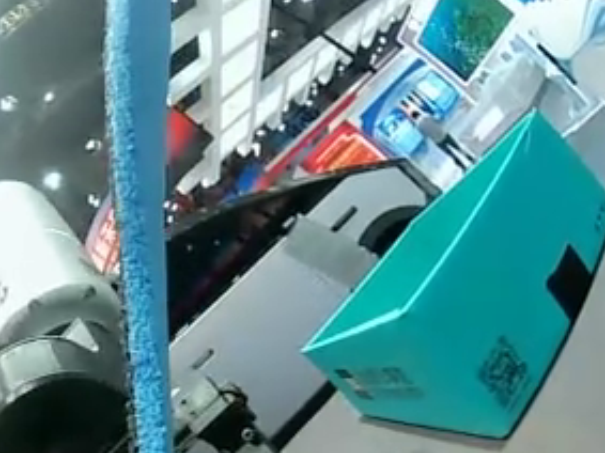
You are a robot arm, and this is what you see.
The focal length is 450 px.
How far is the point at (302, 116) from where the picture was taken?
(A) 1375 cm
(B) 798 cm
B
Now determine: the point at (221, 357) or the point at (441, 5), which is farther from the camera?
(A) the point at (221, 357)
(B) the point at (441, 5)
B
Find which of the point at (321, 154) and the point at (212, 370) lies farther from the camera.
(A) the point at (212, 370)
(B) the point at (321, 154)
B
Estimate depth: the point at (223, 325).
(A) 370 cm
(B) 545 cm
(C) 251 cm
(D) 171 cm
C
